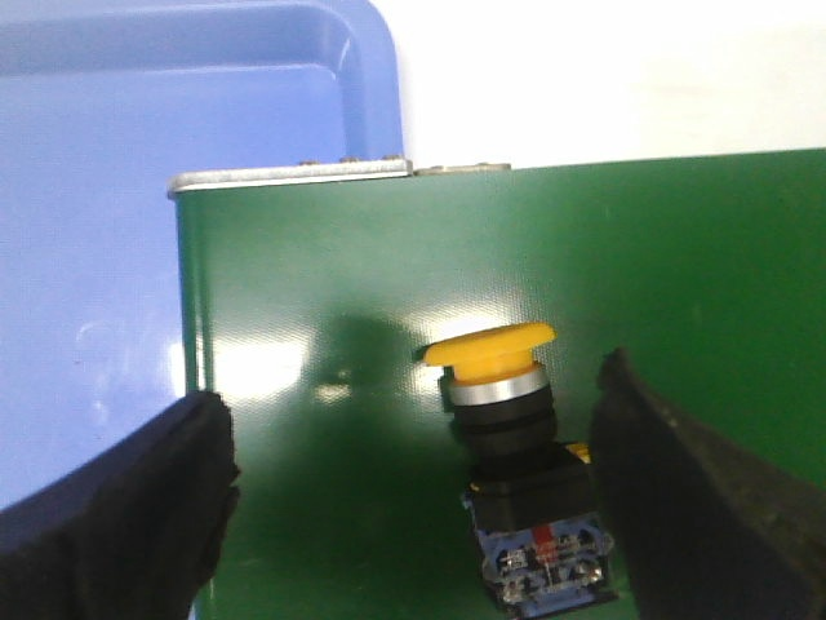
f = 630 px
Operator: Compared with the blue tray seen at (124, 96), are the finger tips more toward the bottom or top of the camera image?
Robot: bottom
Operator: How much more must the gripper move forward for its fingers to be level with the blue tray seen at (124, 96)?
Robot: 7.1 inches
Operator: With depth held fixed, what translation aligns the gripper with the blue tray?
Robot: 4.6 inches to the left and 2.0 inches up
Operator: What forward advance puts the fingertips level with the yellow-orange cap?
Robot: 2.7 inches
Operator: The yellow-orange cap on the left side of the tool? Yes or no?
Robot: no
